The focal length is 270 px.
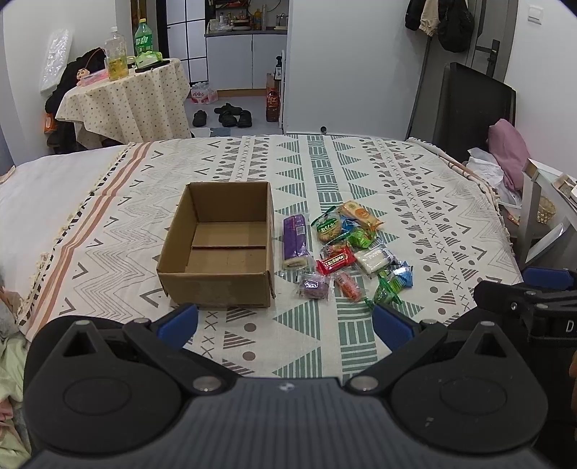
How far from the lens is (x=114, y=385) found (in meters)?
0.050

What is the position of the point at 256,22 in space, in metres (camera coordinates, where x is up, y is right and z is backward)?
(2.489, -0.337, -2.299)

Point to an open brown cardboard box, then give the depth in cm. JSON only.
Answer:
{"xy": [216, 249], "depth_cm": 47.2}

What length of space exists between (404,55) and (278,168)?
145.4 cm

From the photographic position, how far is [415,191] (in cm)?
64.0

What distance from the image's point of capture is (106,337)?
7.6 cm

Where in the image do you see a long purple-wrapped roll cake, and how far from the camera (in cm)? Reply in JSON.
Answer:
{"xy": [295, 240], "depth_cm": 46.6}

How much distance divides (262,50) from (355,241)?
266.0cm

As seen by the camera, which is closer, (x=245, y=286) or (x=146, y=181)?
(x=245, y=286)

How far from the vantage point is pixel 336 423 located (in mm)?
46

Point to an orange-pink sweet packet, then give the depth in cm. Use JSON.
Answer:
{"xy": [348, 285], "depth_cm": 41.8}

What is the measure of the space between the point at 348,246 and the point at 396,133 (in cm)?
170.0

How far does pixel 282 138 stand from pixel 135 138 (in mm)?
579

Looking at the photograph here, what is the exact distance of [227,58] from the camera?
229.4 cm

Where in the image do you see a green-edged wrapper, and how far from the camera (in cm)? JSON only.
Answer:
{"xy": [329, 227], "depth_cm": 49.0}

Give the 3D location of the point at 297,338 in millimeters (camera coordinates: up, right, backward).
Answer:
(-144, 17, -376)

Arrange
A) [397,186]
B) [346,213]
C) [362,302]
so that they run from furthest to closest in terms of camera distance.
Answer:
1. [397,186]
2. [346,213]
3. [362,302]

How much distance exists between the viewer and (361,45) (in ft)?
4.342

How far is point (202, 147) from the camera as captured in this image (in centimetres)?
79.8

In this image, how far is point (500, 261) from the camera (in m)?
0.453

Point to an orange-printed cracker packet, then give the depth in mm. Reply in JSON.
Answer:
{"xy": [360, 215], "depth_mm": 525}

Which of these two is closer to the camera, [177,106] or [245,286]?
[245,286]

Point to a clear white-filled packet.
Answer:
(373, 259)
